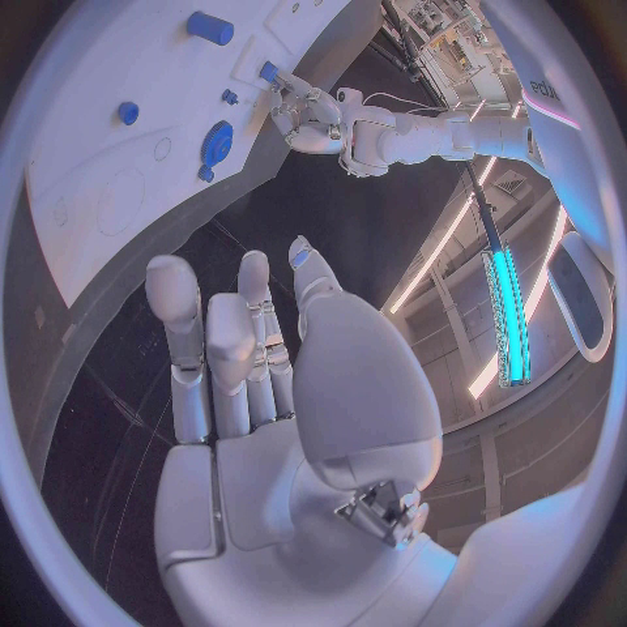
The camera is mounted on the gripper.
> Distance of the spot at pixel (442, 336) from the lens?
212.3 cm
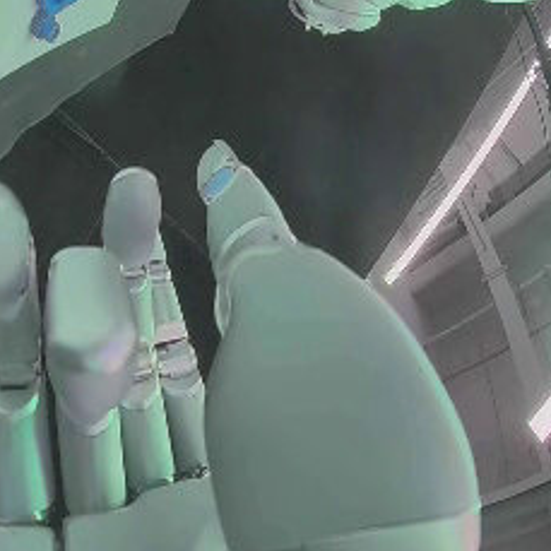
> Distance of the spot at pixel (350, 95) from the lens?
109.9 cm
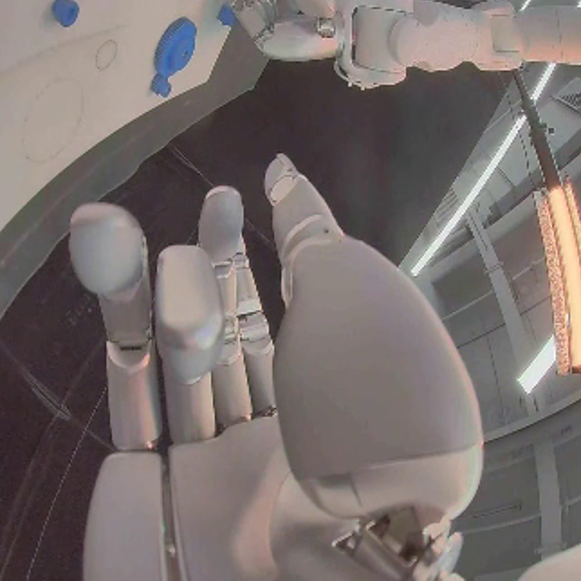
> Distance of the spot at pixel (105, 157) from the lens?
23.1 cm
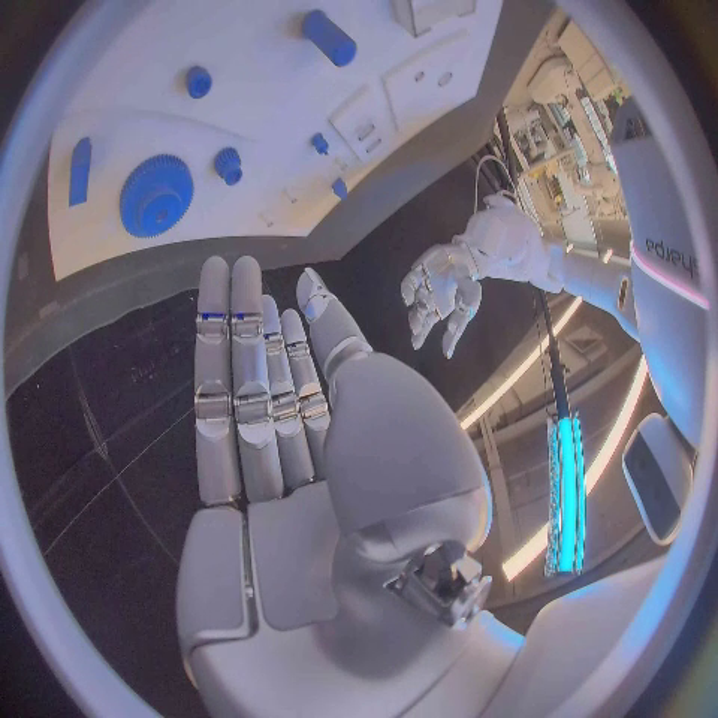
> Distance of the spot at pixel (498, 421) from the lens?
277.1 cm
